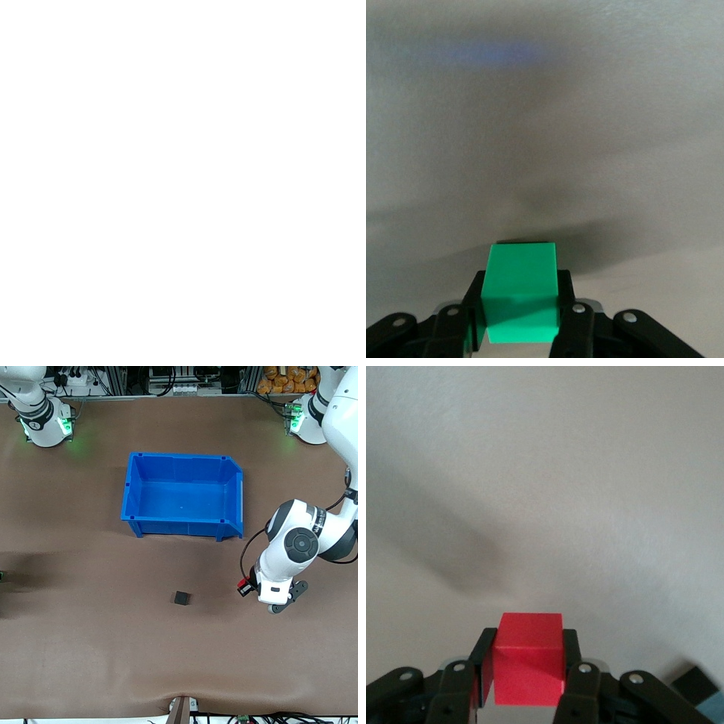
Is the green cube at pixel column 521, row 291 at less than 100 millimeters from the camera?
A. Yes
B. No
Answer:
B
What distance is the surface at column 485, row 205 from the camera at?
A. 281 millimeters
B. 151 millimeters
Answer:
B
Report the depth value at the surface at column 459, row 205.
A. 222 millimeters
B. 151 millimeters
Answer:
B
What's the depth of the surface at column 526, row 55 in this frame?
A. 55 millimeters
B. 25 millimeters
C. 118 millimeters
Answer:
C
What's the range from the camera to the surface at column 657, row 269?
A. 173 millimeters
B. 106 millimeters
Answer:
A
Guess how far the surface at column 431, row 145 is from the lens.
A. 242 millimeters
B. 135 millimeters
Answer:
B
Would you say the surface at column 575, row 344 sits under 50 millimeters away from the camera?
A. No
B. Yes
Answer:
A
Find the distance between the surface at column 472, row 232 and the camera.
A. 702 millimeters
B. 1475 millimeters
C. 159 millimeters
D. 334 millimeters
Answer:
C
